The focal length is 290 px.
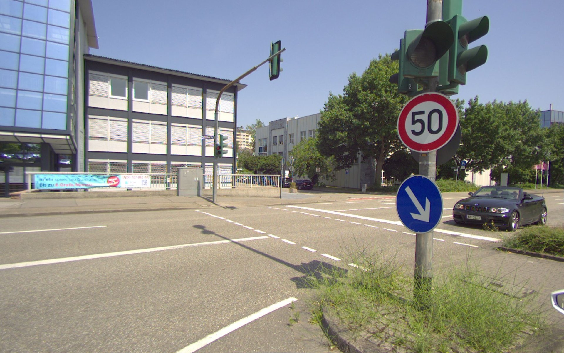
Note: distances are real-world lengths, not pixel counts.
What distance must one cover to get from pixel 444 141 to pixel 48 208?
42.8 ft

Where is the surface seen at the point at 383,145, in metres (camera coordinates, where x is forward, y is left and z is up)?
(35.72, -12.22, 3.89)

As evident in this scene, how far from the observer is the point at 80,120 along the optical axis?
23.4m

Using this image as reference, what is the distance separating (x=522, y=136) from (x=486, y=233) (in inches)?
1909

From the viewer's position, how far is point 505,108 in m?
44.9

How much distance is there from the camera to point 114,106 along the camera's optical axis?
25.0 meters

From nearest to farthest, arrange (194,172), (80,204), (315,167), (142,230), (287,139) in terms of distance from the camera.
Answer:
(142,230) < (80,204) < (194,172) < (315,167) < (287,139)

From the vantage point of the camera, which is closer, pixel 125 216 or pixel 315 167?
pixel 125 216

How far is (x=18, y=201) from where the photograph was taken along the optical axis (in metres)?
11.9

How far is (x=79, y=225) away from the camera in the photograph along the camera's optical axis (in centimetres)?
804

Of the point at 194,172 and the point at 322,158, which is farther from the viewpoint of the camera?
the point at 322,158

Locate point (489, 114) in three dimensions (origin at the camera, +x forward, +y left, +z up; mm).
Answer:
(38978, -27692, 8259)

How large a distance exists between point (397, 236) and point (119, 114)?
2565 cm

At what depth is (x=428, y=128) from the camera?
2.94 metres

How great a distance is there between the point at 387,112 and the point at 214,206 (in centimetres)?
1157

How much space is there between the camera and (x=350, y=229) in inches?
317

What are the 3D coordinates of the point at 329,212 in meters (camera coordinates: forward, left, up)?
(11.91, -1.87, -1.32)

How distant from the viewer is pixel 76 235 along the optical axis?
675 centimetres

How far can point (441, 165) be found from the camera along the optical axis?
10.5 ft

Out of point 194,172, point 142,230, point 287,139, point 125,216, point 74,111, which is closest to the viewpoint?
point 142,230

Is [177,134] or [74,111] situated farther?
[177,134]

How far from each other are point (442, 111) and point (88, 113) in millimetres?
28098

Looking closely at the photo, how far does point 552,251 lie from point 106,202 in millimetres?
14671
